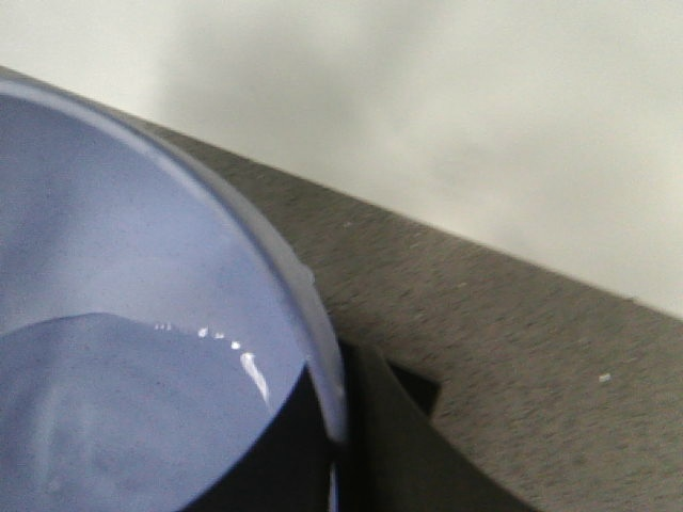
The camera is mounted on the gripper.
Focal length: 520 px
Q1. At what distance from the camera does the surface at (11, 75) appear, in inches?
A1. 17.6 in.

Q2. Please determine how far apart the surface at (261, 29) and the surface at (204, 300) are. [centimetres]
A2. 20.6 cm.

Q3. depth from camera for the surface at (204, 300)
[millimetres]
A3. 156 mm.

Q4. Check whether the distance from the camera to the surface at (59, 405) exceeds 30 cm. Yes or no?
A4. No.

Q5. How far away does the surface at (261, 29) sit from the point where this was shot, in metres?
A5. 0.306 m.

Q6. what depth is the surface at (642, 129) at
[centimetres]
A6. 26.7 cm.

